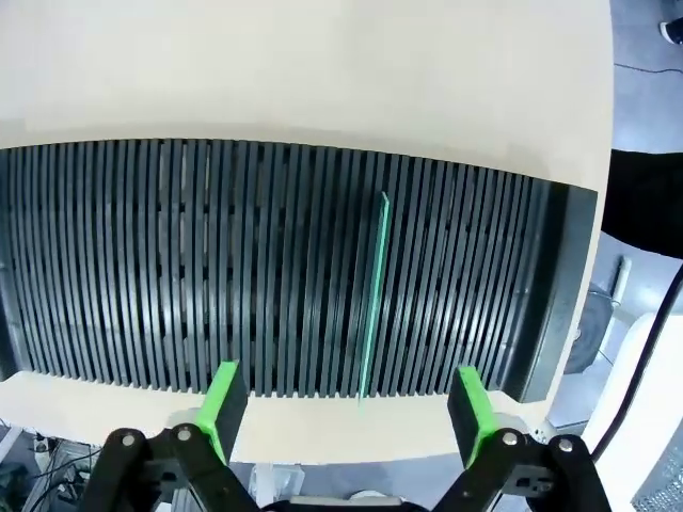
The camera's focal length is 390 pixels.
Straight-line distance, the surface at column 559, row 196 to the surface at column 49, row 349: 40.5 cm.
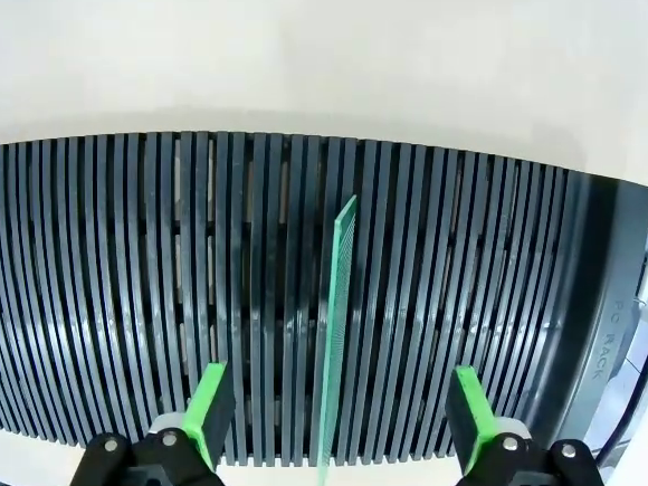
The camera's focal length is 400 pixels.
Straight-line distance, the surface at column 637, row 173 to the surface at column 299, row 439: 27.7 cm.
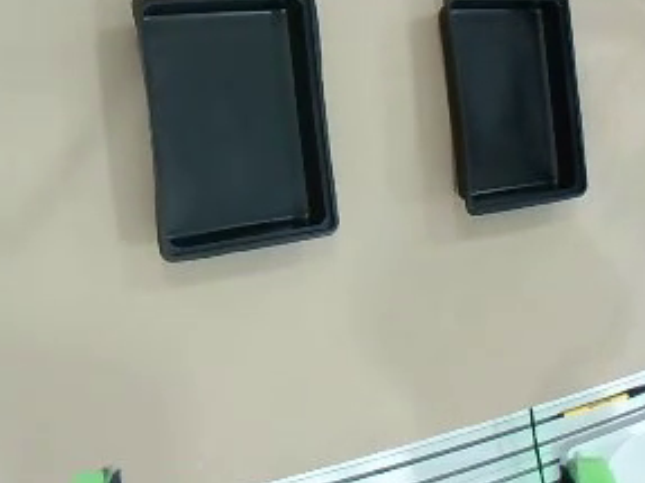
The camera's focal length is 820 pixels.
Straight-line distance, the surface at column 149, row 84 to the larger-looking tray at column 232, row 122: 8.1 cm.
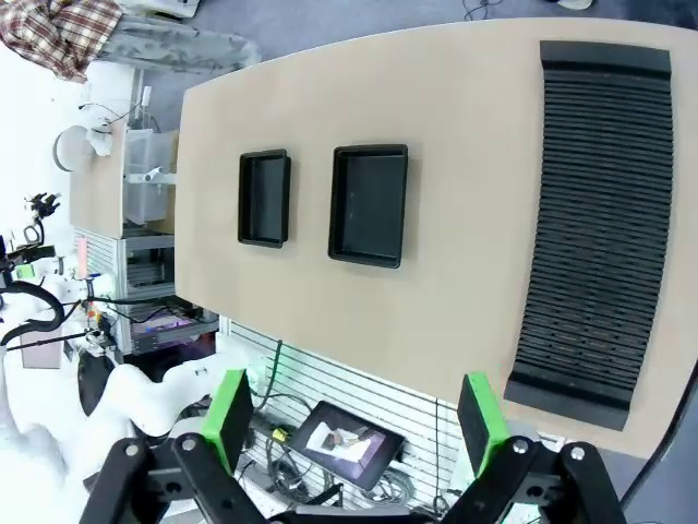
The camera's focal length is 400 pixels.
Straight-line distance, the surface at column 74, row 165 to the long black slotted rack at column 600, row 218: 228.3 cm.
